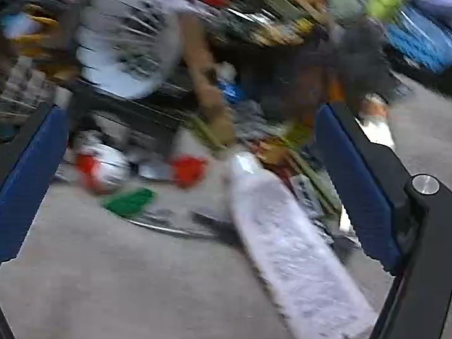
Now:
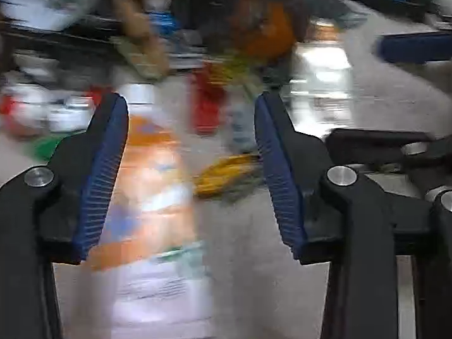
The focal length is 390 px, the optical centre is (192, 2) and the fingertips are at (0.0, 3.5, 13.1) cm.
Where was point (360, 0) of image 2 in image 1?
[409, 75]
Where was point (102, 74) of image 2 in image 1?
[167, 138]
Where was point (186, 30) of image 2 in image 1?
[250, 100]
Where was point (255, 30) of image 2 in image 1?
[314, 104]
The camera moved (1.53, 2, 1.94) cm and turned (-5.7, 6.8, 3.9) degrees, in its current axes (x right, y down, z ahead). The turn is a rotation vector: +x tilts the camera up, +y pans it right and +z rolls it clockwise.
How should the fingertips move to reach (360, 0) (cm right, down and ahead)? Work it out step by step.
In image 1: (409, 75)
Lens distortion: too large to triangulate
Estimated depth ≈ 27.3 cm
Right of the camera ≈ 12.6 cm
Down from the camera ≈ -0.2 cm
From the fingertips = (right, down, depth) − fingertips = (12.6, -0.2, 27.3) − (0.0, 3.5, 13.1) = (12.6, -3.7, 14.2) cm
Would closing now pinch that exact spot? no
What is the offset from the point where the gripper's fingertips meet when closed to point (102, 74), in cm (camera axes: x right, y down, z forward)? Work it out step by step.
In image 1: (167, 138)
Lens distortion: too large to triangulate
Estimated depth ≈ 19.7 cm
Right of the camera ≈ -4.7 cm
Down from the camera ≈ 3.7 cm
From the fingertips = (right, down, depth) − fingertips = (-4.7, 3.7, 19.7) − (0.0, 3.5, 13.1) = (-4.7, 0.2, 6.6) cm
Would closing now pinch that exact spot? no
